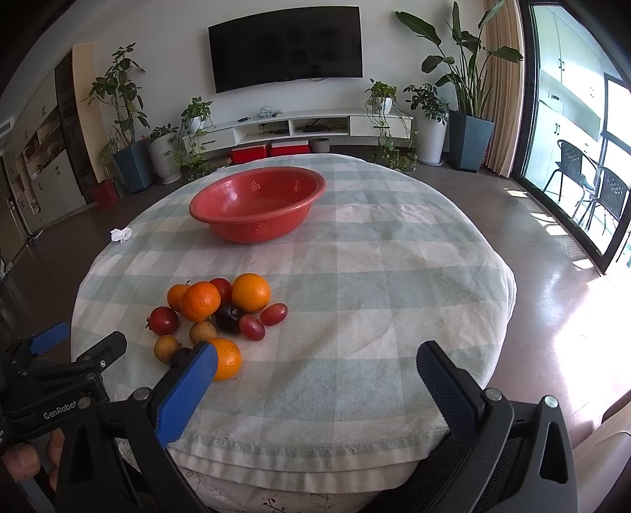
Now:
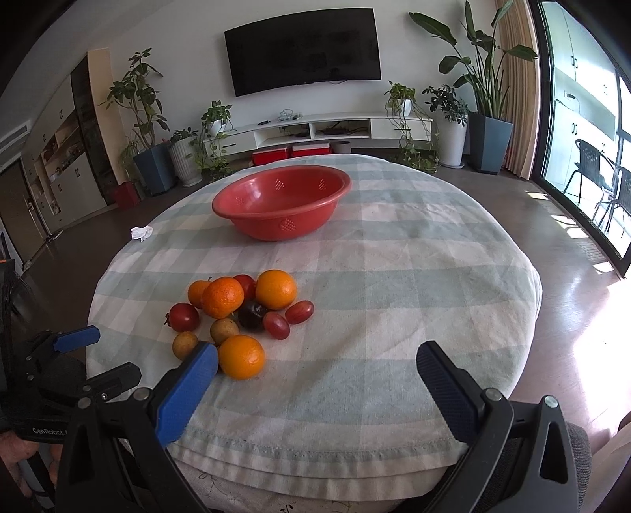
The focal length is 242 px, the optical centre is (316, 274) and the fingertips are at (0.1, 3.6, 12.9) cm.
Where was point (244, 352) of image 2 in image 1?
[222, 354]
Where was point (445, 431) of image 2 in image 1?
[415, 427]
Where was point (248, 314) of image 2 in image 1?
[225, 317]
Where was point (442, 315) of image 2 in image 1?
[411, 316]
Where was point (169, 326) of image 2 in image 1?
[150, 329]
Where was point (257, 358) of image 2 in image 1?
[234, 360]
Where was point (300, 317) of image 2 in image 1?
[274, 319]
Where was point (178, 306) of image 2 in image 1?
[158, 310]
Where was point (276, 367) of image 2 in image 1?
[252, 368]
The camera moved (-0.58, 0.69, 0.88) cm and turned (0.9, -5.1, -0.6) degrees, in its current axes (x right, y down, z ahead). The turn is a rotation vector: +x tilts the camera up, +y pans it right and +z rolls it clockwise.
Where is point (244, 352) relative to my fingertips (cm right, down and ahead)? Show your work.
In image 1: (222, 354)
Lens distortion: small
Without the rotation = (222, 354) rotated by (-0.9, 5.1, 0.6) degrees = (245, 355)
Parallax in y = 355 - 352 = 3 px, too small to triangulate
Depth: about 16.9 cm
Right of the camera: about -5.3 cm
Down from the camera: about 5.8 cm
Offset = (right, down, depth) - fingertips = (-5.3, 5.8, 16.9) - (0.1, 3.6, 12.9) = (-5.4, 2.2, 4.0) cm
Would closing now pinch that exact spot? no
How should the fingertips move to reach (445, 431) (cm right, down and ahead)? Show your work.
In image 1: (415, 427)
Lens distortion: too large to triangulate
Depth: about 12.1 cm
Right of the camera: about 8.8 cm
Down from the camera: about 10.7 cm
Offset = (right, down, depth) - fingertips = (8.8, 10.7, 12.1) - (0.1, 3.6, 12.9) = (8.7, 7.1, -0.8) cm
Would closing now pinch that exact spot? no
